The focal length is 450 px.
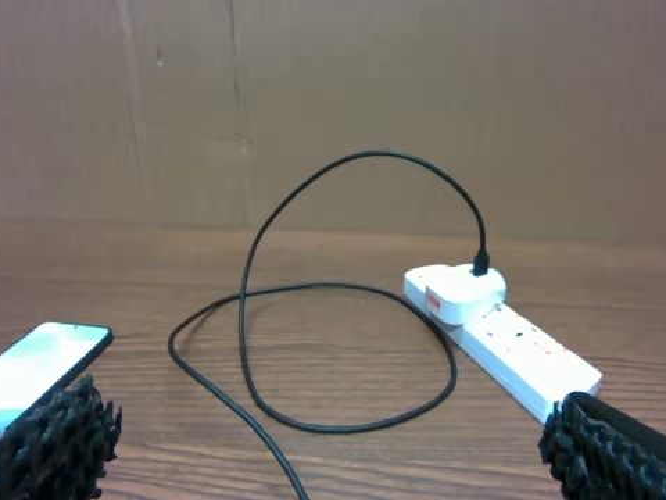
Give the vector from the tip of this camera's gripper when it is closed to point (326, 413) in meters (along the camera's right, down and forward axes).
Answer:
(-0.006, 0.087, 0.240)

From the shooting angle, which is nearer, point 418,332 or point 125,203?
point 418,332

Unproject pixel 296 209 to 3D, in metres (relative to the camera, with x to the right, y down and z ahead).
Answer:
(-0.051, -0.058, 0.636)

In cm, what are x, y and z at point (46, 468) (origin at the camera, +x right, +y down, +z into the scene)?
(-4.6, 3.5, 7.3)

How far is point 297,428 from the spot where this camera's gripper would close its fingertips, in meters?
0.247

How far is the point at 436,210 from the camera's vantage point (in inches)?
24.36

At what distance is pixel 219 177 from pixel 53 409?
57.3cm

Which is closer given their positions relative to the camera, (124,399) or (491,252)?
(124,399)

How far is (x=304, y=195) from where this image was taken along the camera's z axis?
0.627m

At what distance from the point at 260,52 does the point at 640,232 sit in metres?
0.557

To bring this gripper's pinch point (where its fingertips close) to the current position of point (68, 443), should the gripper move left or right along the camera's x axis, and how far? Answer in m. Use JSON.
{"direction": "left", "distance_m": 0.047}

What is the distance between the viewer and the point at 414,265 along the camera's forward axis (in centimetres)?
54.3

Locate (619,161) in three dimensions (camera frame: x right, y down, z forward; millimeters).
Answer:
(367, -113, 566)

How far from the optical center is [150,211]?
2.158ft

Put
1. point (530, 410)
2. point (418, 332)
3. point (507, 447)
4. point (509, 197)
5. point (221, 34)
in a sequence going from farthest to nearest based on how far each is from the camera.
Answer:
point (509, 197)
point (221, 34)
point (418, 332)
point (530, 410)
point (507, 447)

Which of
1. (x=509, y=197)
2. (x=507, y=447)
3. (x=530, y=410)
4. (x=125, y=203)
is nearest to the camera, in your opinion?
(x=507, y=447)

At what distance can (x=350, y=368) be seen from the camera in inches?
14.94

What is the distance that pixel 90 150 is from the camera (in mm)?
629

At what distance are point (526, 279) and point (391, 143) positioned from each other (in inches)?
9.35

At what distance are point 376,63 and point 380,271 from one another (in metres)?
0.254

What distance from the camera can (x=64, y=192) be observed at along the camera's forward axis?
2.159 ft

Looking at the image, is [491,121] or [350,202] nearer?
[491,121]

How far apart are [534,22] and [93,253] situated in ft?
1.986

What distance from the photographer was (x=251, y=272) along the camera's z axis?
0.531 meters

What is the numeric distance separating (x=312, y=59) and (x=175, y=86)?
0.599 feet

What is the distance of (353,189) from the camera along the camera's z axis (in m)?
0.617

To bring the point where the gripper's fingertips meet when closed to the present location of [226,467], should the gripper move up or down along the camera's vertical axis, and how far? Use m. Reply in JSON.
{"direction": "down", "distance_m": 0.107}
